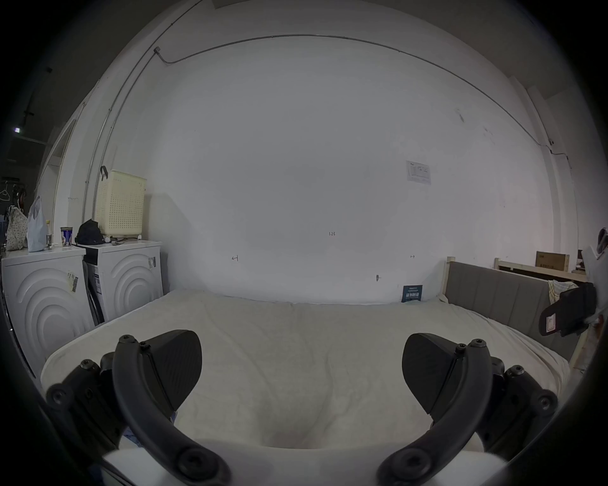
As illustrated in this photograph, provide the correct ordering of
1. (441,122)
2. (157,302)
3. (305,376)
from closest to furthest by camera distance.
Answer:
(305,376)
(157,302)
(441,122)

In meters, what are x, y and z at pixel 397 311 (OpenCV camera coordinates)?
(0.564, 0.413, 0.956)

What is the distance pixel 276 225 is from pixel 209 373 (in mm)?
916

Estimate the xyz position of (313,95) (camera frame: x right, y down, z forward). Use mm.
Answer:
(67, -1169, 1098)

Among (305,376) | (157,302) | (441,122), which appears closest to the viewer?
(305,376)

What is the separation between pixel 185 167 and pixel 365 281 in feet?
5.278

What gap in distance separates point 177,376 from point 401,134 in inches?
63.73

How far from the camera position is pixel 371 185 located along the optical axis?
113.7 centimetres

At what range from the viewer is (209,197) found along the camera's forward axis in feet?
3.787

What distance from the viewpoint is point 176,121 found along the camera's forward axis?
111.9 centimetres

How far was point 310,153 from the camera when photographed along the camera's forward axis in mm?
1131

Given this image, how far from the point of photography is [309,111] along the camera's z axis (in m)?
1.110

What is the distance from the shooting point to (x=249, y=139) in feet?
3.703

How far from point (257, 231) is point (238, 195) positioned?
0.946 ft

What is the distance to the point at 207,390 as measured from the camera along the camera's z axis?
336 millimetres

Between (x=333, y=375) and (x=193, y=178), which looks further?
(x=193, y=178)

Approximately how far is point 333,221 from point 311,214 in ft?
0.505

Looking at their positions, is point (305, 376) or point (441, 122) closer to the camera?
point (305, 376)

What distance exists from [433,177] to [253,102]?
155.1 centimetres

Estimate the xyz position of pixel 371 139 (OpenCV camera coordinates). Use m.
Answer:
(0.493, -0.764, 1.119)

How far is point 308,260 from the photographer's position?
1160 mm

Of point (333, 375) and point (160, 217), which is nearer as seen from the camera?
point (333, 375)

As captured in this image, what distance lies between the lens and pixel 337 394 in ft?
1.249
